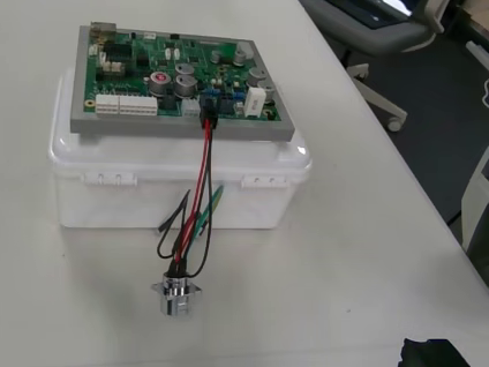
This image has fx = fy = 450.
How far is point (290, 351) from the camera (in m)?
0.40
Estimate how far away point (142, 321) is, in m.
0.39
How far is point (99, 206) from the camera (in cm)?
42.9
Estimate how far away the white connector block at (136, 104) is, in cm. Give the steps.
Physical span ≈ 3.1 cm
Edge pixels: (118, 104), (157, 106)
Apparent span = sqrt((157 - 118)^2 + (106 - 104)^2) = 39 px
Depth = focal length * physical span / apparent span = 450 * 3.1 / 39 = 35.8 cm
